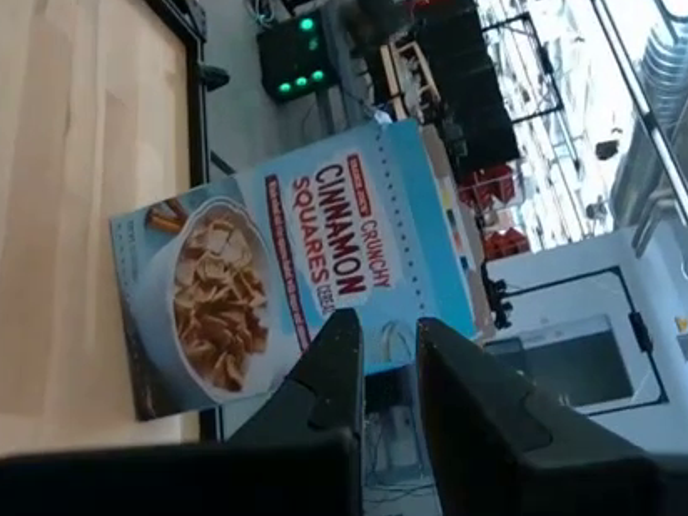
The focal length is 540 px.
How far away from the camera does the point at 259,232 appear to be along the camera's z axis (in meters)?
0.475

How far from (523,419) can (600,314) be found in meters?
4.556

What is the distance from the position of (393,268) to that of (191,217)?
19.7 centimetres

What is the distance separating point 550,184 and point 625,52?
1207mm

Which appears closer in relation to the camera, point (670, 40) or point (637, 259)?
point (670, 40)

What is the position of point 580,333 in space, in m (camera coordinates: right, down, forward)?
(1.829, 0.581, 4.158)

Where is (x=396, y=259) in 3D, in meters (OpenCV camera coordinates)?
(0.042, 0.001, 0.437)

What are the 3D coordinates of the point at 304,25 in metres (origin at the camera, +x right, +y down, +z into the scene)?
(-0.291, -1.729, 4.017)

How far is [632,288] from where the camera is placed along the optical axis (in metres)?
4.163

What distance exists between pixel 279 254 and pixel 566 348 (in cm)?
414.6

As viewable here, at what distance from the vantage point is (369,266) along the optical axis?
1.451ft

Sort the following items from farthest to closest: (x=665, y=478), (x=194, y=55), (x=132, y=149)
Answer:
(x=194, y=55) > (x=132, y=149) > (x=665, y=478)

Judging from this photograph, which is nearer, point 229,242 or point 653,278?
point 229,242

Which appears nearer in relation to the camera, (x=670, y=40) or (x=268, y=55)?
(x=670, y=40)

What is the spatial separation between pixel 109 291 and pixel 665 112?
421.1cm

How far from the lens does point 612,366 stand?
4036 mm

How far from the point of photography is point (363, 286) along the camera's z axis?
44.2 centimetres

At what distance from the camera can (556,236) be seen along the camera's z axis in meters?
4.432

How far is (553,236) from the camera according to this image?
14.565 feet

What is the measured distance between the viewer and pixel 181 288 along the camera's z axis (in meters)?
0.493

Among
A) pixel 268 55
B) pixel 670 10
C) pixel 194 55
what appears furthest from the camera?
pixel 268 55

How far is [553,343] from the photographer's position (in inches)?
164.64

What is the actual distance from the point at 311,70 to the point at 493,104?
4.331 feet
